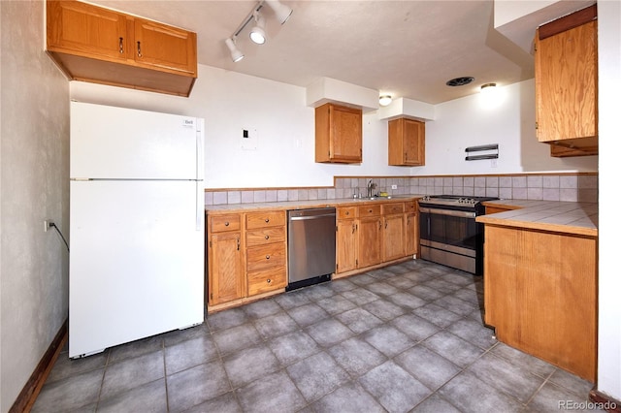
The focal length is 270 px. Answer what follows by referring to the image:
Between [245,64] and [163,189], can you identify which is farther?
[245,64]

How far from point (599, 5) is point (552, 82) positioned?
433 mm

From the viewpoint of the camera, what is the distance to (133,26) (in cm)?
202

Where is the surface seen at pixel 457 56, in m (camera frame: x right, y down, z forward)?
(1.50, -1.53, 2.76)

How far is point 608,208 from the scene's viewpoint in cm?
136

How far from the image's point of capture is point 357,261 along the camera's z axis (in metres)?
3.36

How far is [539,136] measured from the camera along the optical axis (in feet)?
5.96

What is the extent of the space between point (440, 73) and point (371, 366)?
3.19 meters

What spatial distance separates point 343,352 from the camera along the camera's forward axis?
186 centimetres

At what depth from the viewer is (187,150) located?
208 centimetres

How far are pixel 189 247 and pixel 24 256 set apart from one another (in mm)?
893

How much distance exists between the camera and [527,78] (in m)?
3.32

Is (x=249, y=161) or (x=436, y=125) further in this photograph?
(x=436, y=125)

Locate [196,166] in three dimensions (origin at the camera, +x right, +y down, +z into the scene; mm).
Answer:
(-895, -316, 2123)

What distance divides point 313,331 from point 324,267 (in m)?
1.01

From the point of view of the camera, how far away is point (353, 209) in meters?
3.31

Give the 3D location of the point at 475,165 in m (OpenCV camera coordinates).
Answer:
(2.44, -0.61, 3.99)

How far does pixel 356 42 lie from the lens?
2.44m

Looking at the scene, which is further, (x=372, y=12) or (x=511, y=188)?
(x=511, y=188)

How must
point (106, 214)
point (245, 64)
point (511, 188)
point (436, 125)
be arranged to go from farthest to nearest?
point (436, 125) → point (511, 188) → point (245, 64) → point (106, 214)

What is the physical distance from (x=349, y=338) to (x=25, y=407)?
1.86m

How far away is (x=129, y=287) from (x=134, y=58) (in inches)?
66.2

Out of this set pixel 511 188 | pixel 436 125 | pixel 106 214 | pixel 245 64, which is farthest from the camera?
pixel 436 125
